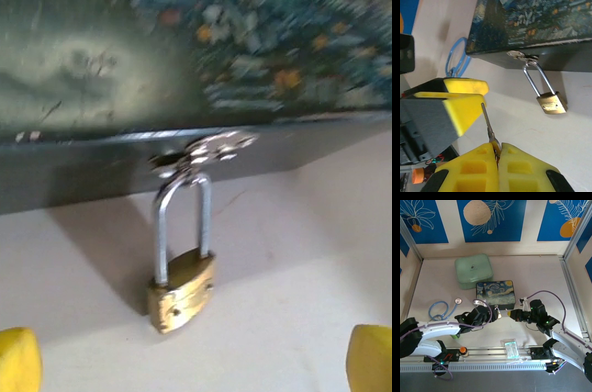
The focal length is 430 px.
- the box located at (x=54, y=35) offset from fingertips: 3.0 cm to the left, 6.1 cm up and 2.9 cm forward
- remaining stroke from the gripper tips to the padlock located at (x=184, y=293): 6.2 cm
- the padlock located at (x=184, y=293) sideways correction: 0.3 cm to the left
